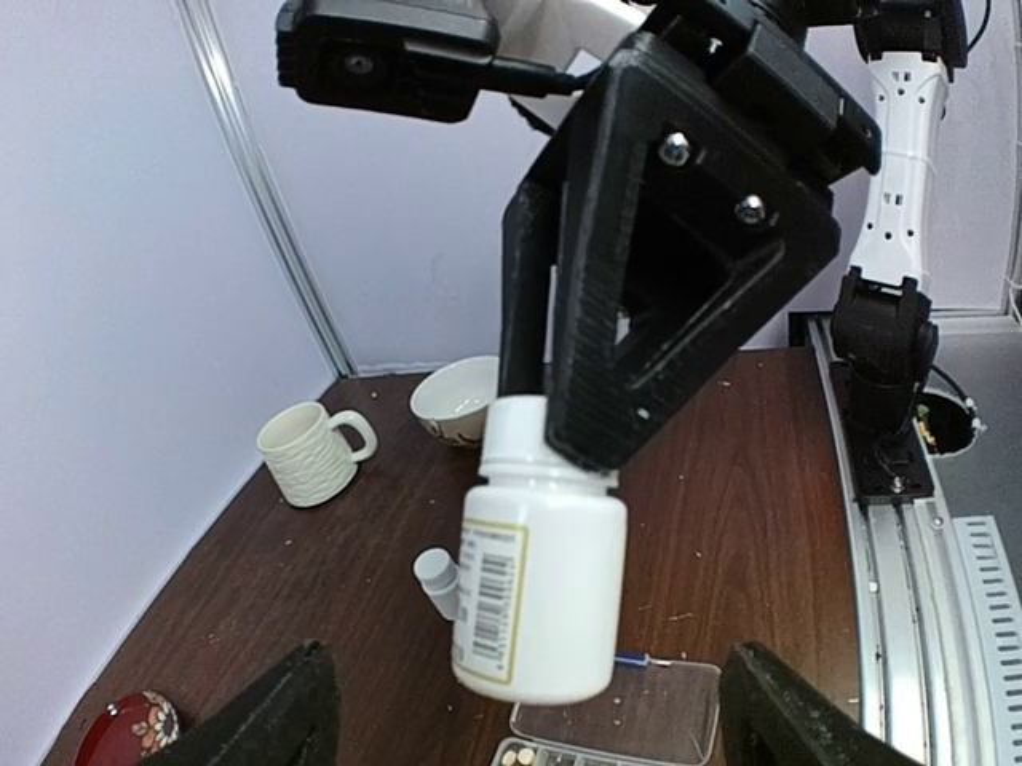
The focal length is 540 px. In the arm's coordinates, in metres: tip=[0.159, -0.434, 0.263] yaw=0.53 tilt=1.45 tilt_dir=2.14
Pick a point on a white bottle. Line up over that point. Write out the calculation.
White bottle: pixel (540, 562)
Going straight down, the gripper lands at: (531, 677)
Gap right in the picture ≈ 0.007 m
Gap up in the picture ≈ 0.011 m
Picture right, in the arm's axes = (cos(yaw), sin(yaw)) = (cos(0.53), sin(0.53)) = (0.863, 0.506)
Picture up, in the arm's axes = (-sin(yaw), cos(yaw)) = (-0.506, 0.863)
Move = gap right · picture right + gap up · picture up = 0.007 · (0.863, 0.506) + 0.011 · (-0.506, 0.863) = (0.000, 0.013) m
Target = tip + move = (0.159, -0.434) + (0.000, 0.013) = (0.159, -0.421) m
Length of the move = √(0.000² + 0.013²) = 0.013 m
Lined up before moving (within 0.02 m)? 0.013 < 0.02, so yes
